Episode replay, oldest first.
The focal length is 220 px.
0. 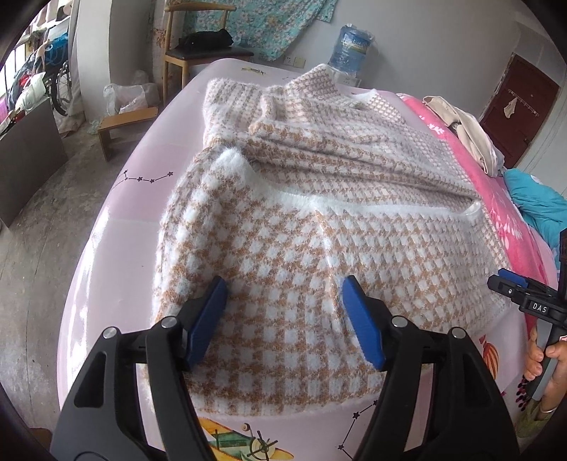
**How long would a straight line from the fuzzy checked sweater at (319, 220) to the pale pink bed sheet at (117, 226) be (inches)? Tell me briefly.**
6.2 inches

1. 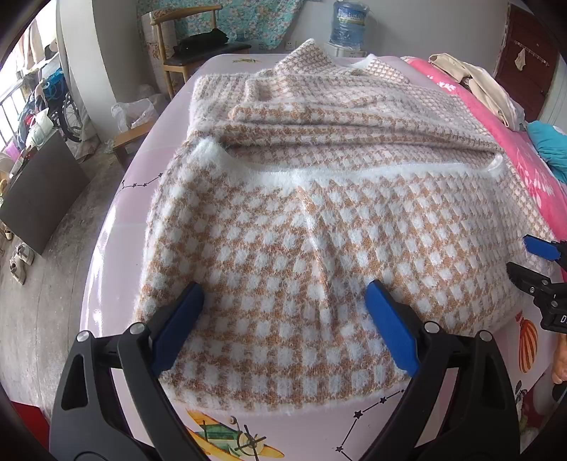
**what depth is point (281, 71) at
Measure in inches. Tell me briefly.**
Looks like 11.4 inches.

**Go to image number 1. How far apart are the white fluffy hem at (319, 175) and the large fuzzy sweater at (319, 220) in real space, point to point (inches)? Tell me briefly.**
Approximately 1.5 inches.

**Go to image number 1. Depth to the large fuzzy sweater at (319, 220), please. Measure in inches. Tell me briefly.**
The large fuzzy sweater at (319, 220) sits about 5.2 inches away.

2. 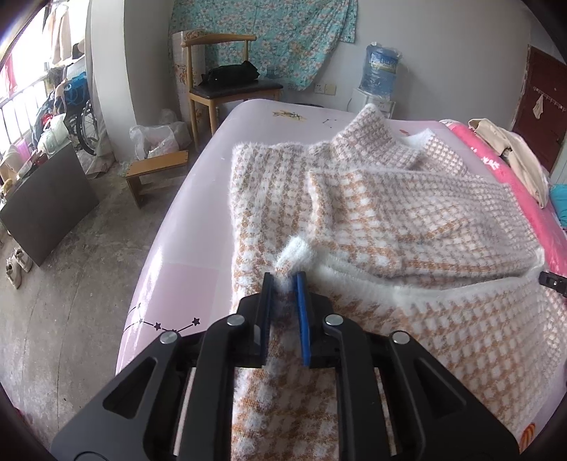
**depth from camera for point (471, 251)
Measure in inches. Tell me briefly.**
Depth: 5.5 inches.

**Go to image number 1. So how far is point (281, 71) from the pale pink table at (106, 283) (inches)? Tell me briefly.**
About 14.3 inches apart.

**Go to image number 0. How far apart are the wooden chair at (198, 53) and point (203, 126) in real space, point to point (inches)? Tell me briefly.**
Just about 36.2 inches.

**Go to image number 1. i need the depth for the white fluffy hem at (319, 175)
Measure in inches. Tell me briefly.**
It's 5.9 inches away.

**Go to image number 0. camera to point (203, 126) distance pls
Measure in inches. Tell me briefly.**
8.8 inches.

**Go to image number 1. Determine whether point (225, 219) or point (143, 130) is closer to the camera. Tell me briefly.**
Point (225, 219), I think.

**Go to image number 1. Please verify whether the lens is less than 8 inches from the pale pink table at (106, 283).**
Yes

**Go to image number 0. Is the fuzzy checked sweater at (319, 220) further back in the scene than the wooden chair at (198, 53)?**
No

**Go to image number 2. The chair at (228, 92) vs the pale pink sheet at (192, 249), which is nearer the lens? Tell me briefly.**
It looks like the pale pink sheet is nearer.

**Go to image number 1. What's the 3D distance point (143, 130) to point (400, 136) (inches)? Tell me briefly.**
~39.9 inches

